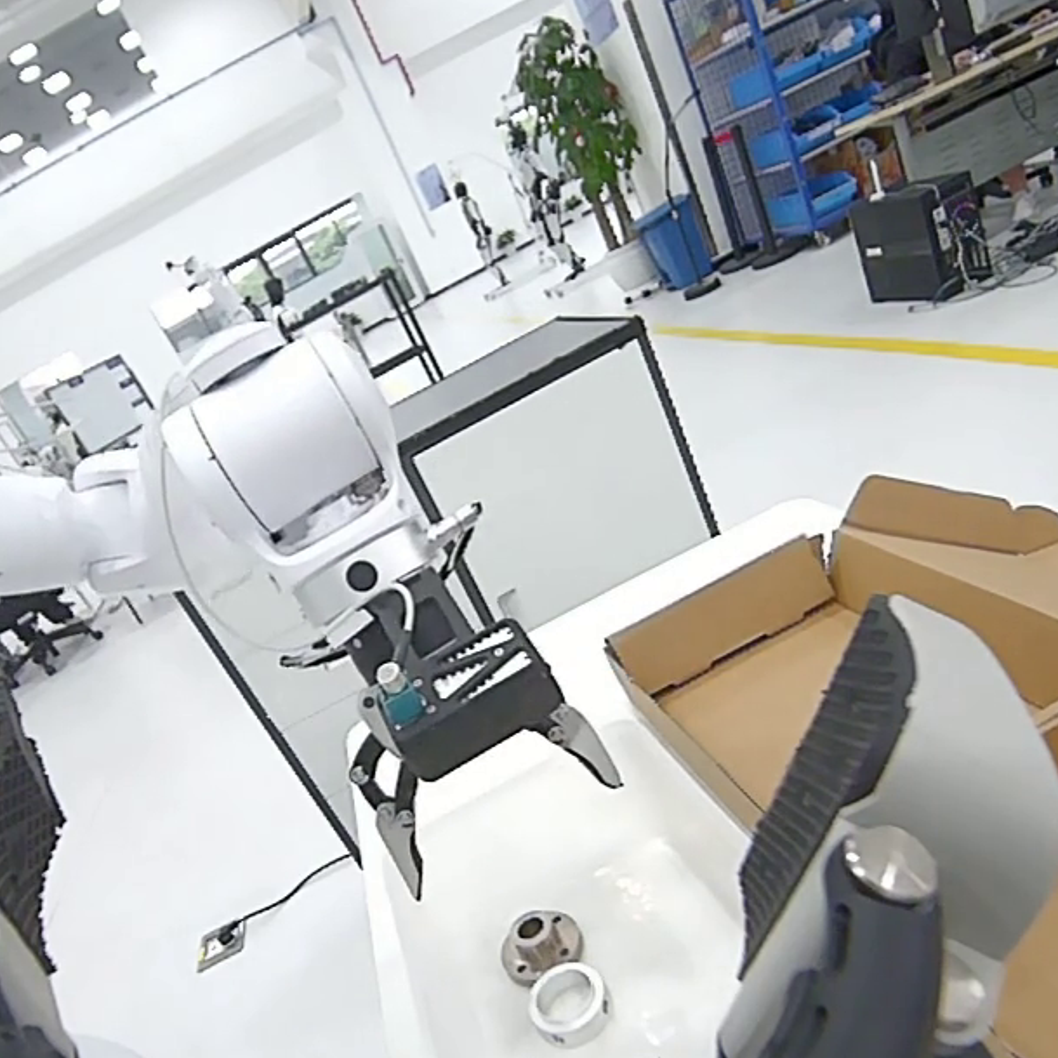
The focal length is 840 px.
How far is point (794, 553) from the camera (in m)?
0.741
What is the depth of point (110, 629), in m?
5.375
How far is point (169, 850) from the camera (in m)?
2.593
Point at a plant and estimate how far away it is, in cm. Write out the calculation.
Position in the image: (574, 103)
Edge pixels: (551, 152), (623, 107)
Span in the image = √((623 - 551)² + (152 - 107)²) = 85 px
Actual span ≈ 48.9 cm
Distance = focal length · actual span / span in the image = 840 · 48.9 / 85 = 483.2 cm
